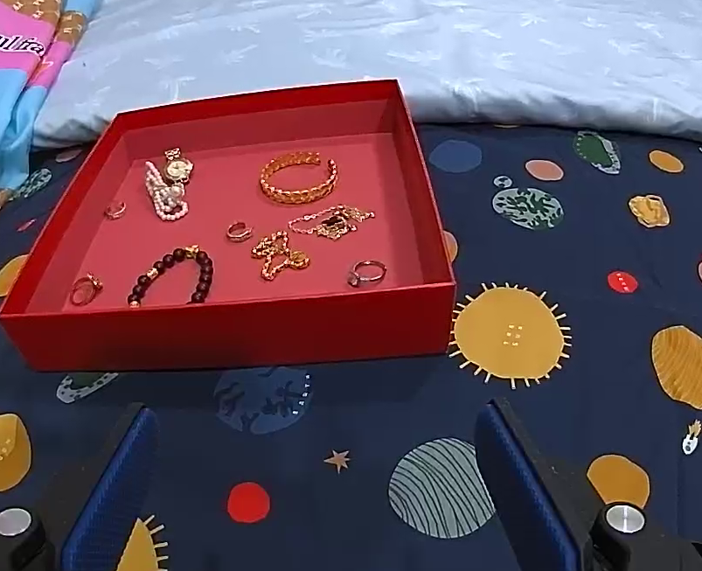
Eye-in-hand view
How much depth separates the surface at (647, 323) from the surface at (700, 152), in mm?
139 millimeters
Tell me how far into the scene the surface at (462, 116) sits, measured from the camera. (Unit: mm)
434 millimeters
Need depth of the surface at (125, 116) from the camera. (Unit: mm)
416 millimeters
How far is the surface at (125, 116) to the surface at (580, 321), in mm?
382 millimeters
